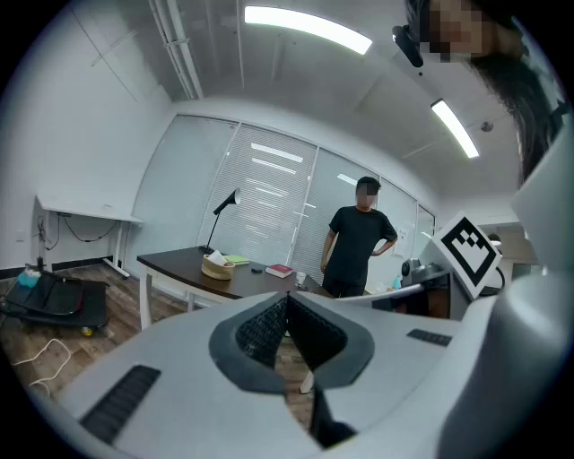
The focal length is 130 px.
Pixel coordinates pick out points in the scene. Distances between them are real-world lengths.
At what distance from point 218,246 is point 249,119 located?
5.630 ft

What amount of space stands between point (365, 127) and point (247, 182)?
2.220m

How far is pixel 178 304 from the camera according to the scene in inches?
46.32

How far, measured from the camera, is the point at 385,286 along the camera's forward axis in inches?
62.60

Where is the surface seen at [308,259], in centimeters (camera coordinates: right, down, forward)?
(26.6, 37.7, 156.0)

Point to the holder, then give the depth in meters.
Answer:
(213,267), 0.649 meters

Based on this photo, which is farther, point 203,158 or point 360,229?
point 203,158

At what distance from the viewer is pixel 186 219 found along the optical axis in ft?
4.446

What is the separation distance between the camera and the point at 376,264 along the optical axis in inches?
69.20

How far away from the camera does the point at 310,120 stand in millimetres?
1685

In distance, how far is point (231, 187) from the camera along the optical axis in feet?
4.795

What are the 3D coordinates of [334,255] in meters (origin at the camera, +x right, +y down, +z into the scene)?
(0.489, 0.282, 1.332)

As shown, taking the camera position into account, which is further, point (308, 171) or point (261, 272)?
point (308, 171)

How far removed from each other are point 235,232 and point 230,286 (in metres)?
0.897

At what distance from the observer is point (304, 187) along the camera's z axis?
1600 millimetres

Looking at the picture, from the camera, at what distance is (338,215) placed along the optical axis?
1.313 m

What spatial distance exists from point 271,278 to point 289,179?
1.141 m
